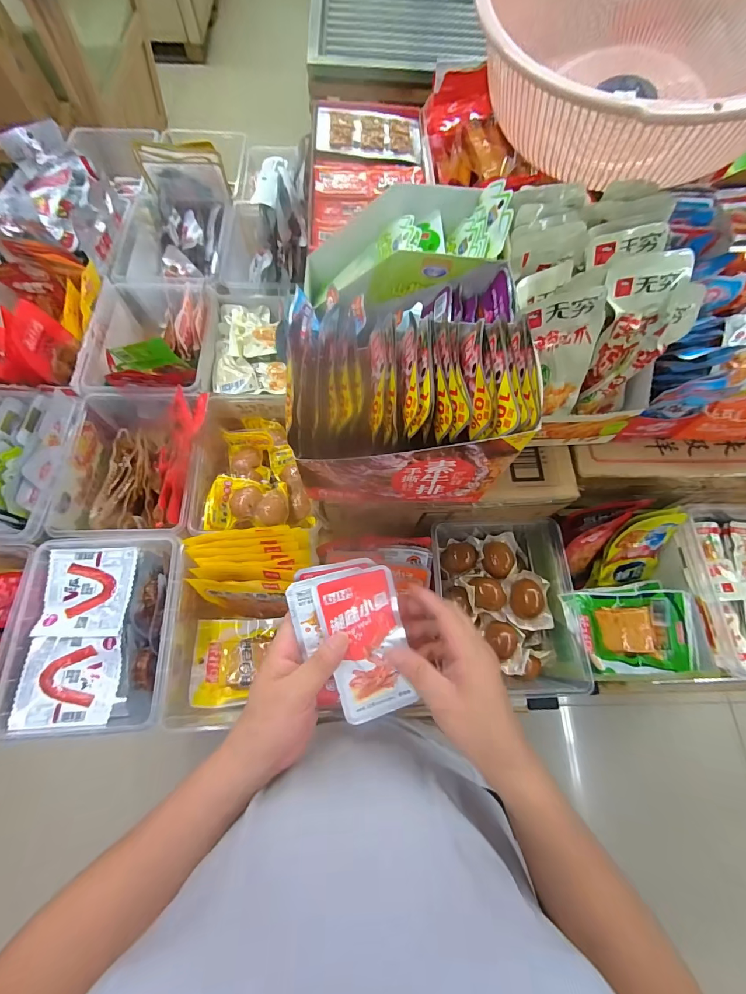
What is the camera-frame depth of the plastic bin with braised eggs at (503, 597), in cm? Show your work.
Edges: (513, 523), (513, 694)
True size parallel to the image plane ≈ 21.1 cm
Size in pixels = 694 − 523 = 171 px
Focal length ≈ 390 px
Distance = focal length × true size ÷ size in pixels = 390 × 21.1 ÷ 171 = 48.1 cm
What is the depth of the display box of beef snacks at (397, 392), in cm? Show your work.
Edges: (287, 379), (542, 379)
True size parallel to the image plane ≈ 23.6 cm
Size in pixels = 542 − 287 = 255 px
Distance = focal length × true size ÷ size in pixels = 390 × 23.6 ÷ 255 = 36.1 cm
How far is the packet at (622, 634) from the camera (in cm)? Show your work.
Edges: (563, 603), (691, 603)
True size parallel to the image plane ≈ 14.7 cm
Size in pixels = 691 − 563 = 128 px
Distance = focal length × true size ÷ size in pixels = 390 × 14.7 ÷ 128 = 44.8 cm
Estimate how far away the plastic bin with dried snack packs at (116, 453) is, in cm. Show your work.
Edges: (47, 532), (206, 394)
True size parallel to the image plane ≈ 28.2 cm
Size in pixels = √((206 − 47)² + (532 − 394)²) = 211 px
Distance = focal length × true size ÷ size in pixels = 390 × 28.2 ÷ 211 = 52.1 cm
